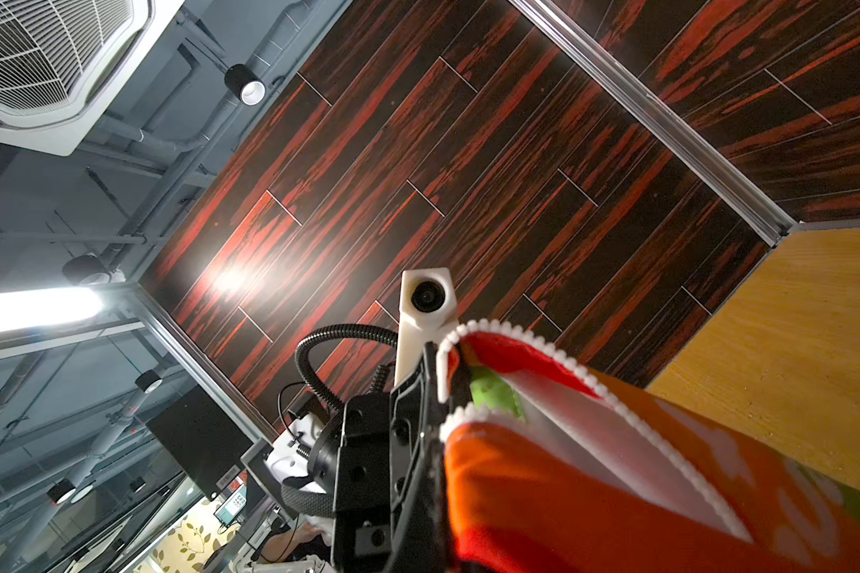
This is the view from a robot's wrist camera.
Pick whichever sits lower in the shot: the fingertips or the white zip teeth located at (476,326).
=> The fingertips
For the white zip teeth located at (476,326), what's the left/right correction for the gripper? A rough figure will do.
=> Right by 0.01 m
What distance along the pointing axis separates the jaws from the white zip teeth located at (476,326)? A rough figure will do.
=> 0.03 m
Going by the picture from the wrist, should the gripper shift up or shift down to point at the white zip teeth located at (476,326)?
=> Up
